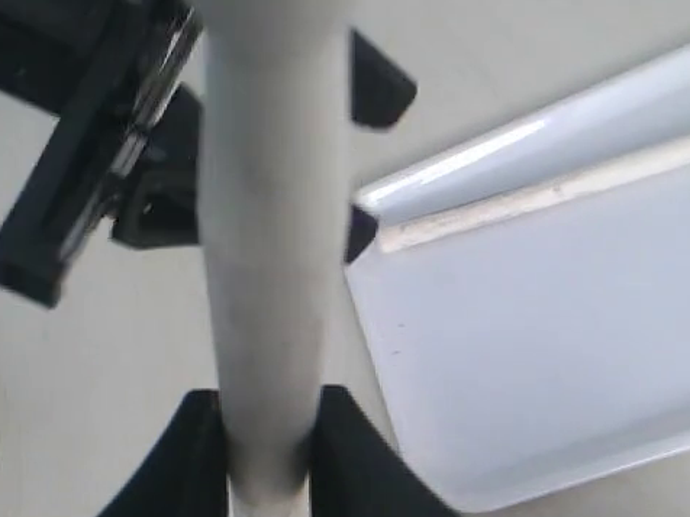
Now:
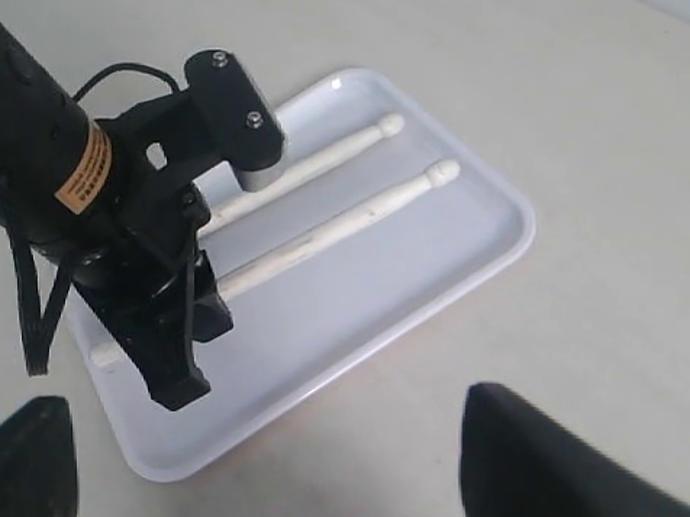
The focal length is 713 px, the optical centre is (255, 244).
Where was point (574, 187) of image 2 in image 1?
out of view
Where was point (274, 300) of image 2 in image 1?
[624, 312]
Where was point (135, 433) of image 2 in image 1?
[418, 435]
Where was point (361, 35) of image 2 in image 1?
out of view
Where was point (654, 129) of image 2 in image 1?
out of view
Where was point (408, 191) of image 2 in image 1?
out of view
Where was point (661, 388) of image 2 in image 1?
out of view
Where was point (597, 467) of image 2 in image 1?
on the gripper
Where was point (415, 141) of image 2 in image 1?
out of view
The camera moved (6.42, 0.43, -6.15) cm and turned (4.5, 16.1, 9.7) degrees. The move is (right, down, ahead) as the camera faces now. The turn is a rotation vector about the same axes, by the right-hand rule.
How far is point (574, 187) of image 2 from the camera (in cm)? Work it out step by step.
Same point in image 1: out of view, so can't triangulate
Estimated depth ~ 39.8 cm
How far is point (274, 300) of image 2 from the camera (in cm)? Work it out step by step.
Same point in image 1: (624, 312)
Lens distortion: small
With the camera's turn undone = (624, 312) rotated by (-4.5, -16.1, -9.7) degrees = (409, 318)
Shift in x = 409 - 274 = 135 px
Pixels from centre = 409 - 255 = 154 px
Depth = (focal length * move right - pixels from centre * move ahead) / shift = (713 * 6.42 - 154 * (-6.15)) / 135 = (4577.46 - (-947.1)) / 135 = 5524.56 / 135 = 40.9 cm
